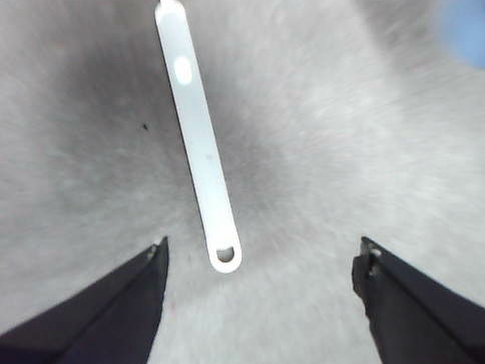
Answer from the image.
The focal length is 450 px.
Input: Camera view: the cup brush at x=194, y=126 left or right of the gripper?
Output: left
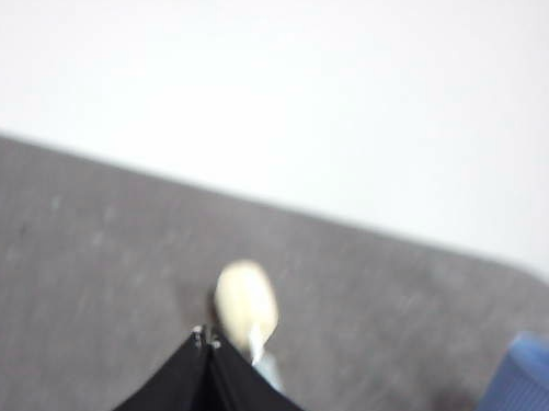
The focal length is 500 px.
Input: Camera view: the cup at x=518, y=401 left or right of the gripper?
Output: right
